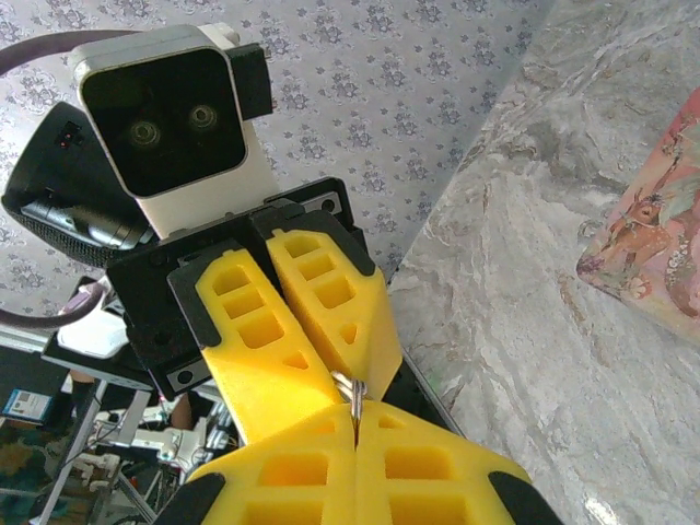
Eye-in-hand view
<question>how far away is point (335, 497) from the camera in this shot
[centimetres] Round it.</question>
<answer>6 cm</answer>
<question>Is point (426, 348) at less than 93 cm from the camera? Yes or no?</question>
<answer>yes</answer>
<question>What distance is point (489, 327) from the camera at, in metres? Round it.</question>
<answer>0.54 m</answer>
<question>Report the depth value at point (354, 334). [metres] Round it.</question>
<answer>0.12 m</answer>
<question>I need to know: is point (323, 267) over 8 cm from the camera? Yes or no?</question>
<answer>yes</answer>
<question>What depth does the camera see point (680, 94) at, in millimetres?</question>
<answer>431 mm</answer>
